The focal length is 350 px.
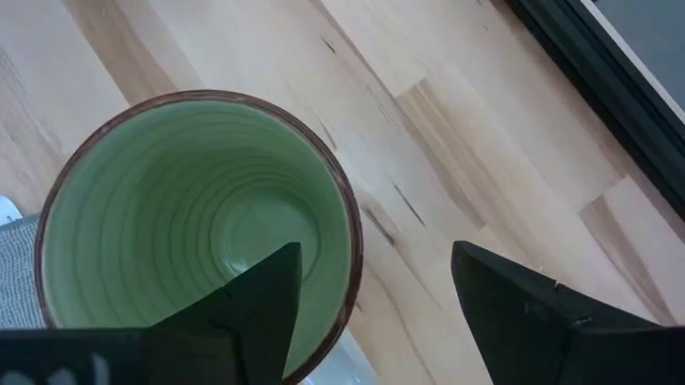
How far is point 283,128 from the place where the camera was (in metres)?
0.10

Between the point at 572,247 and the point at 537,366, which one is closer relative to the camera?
the point at 537,366

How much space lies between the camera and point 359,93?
0.21m

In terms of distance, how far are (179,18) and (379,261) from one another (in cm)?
19.1

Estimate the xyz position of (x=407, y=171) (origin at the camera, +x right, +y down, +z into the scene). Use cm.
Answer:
(3.7, -1.3, 20.3)

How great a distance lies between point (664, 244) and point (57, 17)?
1.270 feet

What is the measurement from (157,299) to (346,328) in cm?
10.1

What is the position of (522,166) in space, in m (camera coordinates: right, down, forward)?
(0.106, -0.017, 0.205)

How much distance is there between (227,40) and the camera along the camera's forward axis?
21.2 centimetres

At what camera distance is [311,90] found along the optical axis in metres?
0.21

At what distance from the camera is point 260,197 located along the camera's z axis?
188mm

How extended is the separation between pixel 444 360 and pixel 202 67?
220 millimetres

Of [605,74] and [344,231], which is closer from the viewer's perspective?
[344,231]

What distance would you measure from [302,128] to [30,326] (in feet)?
0.61

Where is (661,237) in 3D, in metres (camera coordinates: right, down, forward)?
(0.185, 0.025, 0.200)

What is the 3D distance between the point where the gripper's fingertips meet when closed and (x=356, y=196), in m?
0.09

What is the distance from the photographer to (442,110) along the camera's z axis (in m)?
0.21

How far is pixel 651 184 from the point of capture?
0.669ft

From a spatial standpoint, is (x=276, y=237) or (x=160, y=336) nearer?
(x=160, y=336)

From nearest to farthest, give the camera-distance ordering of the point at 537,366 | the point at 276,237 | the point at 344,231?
the point at 537,366 < the point at 344,231 < the point at 276,237

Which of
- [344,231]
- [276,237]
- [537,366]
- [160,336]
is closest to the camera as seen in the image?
[160,336]

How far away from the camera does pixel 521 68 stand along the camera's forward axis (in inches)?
8.36

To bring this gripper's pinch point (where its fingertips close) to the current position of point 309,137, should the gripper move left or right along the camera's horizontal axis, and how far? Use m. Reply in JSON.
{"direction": "left", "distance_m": 0.020}

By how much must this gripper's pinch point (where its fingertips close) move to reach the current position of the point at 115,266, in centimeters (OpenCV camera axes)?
(-8.3, 0.4, 0.0)

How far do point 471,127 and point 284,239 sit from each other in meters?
0.13

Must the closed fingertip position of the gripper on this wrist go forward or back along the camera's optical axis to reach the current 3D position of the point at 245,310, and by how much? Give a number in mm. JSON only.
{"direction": "back", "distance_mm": 45}

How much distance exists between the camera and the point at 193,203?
0.15 meters
